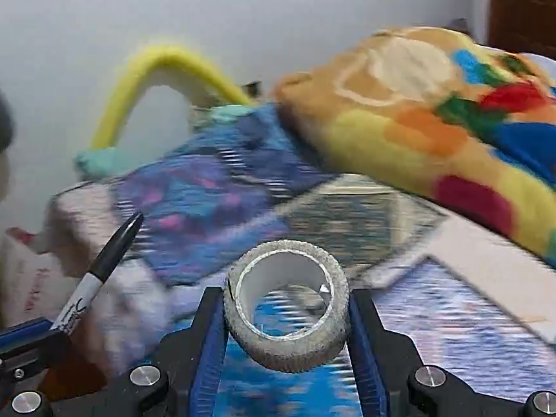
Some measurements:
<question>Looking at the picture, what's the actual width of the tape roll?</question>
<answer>35 mm</answer>
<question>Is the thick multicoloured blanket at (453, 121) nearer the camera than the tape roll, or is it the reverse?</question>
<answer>the tape roll</answer>
